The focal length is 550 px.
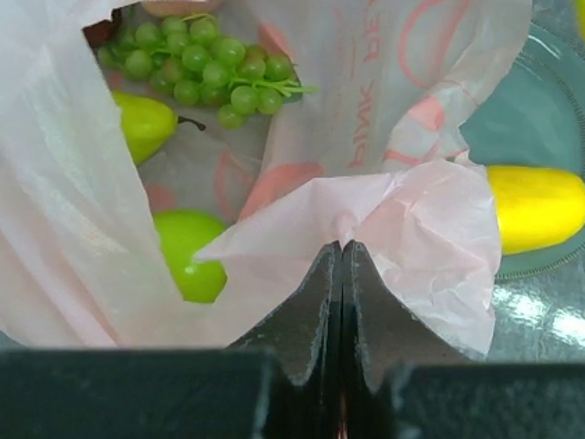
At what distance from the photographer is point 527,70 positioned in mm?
417

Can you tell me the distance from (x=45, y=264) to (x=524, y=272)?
32.1 centimetres

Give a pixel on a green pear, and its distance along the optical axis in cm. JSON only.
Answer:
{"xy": [145, 125], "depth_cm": 37.0}

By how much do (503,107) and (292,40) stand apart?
0.567 feet

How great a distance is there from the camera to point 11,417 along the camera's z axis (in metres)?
0.034

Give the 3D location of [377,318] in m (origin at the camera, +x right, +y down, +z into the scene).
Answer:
(0.014, 0.017, 0.091)

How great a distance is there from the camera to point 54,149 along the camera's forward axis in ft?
0.686

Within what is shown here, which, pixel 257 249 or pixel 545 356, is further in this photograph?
pixel 545 356

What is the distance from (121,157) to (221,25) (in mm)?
238

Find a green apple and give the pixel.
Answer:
(186,256)

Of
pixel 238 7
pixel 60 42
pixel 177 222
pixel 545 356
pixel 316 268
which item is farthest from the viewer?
pixel 238 7

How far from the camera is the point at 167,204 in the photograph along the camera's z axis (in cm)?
40.0

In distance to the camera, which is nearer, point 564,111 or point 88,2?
point 88,2

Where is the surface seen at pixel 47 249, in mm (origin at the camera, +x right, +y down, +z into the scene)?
(-89, 11, 211)

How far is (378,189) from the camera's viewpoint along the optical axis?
16.3 centimetres

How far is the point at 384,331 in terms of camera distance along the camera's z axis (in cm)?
8.6

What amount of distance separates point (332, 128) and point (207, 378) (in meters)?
0.357

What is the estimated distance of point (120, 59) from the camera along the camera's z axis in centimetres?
40.4

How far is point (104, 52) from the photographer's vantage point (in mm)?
408
